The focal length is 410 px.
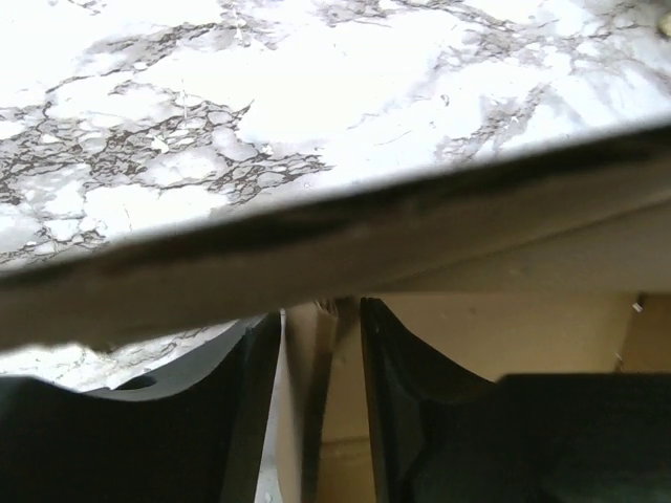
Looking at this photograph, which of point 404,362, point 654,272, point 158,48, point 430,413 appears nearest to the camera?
point 430,413

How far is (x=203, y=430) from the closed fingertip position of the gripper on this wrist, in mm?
85

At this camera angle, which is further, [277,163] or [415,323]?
[277,163]

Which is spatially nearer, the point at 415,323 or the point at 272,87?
the point at 415,323

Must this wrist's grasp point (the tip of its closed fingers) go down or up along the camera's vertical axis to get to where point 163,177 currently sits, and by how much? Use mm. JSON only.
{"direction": "up", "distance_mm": 59}

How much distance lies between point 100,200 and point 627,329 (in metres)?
0.270

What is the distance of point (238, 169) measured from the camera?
0.722ft

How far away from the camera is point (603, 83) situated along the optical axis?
13.31 inches

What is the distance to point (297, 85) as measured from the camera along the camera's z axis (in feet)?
0.802

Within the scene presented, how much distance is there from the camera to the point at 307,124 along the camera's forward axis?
0.240 meters

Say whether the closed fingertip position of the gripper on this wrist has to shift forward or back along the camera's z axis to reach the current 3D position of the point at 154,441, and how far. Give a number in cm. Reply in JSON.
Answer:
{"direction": "back", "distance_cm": 9.8}

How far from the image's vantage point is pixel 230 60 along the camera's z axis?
23.4 cm

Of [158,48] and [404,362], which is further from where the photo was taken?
[158,48]

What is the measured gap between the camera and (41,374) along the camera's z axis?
0.171 meters

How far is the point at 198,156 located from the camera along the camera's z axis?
215mm

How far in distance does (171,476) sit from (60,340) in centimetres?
15.5

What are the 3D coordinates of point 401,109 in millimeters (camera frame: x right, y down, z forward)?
(40, -95, 264)

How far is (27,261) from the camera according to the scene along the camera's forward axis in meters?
0.179

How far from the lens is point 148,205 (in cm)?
20.1

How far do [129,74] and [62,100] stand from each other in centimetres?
3.5

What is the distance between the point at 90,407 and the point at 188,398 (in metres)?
0.023

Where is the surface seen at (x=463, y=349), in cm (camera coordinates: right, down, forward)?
(5.6, 4.2, 18.5)

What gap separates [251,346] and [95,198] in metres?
0.142

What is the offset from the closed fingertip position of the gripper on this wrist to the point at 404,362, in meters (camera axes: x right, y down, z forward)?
(0.021, 0.004, -0.062)

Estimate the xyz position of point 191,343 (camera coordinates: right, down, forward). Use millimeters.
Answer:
(-70, 40, 192)

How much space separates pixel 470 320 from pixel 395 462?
4.75 inches

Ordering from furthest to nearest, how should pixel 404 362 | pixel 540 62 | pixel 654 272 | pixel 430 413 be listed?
pixel 540 62 > pixel 654 272 > pixel 404 362 > pixel 430 413
